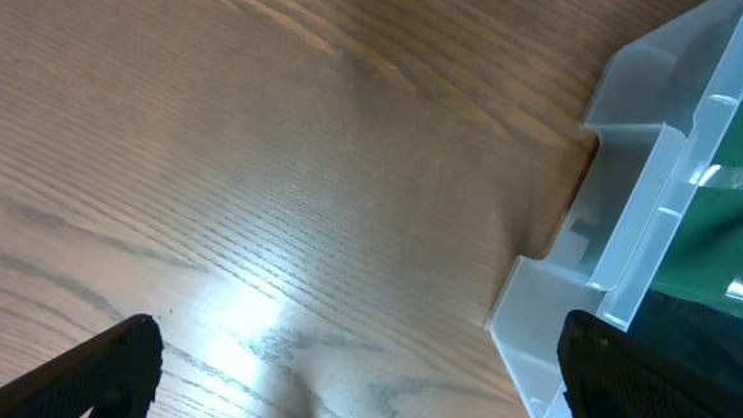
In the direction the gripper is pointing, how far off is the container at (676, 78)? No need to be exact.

~0.17 m

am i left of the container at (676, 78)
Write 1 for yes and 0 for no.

1

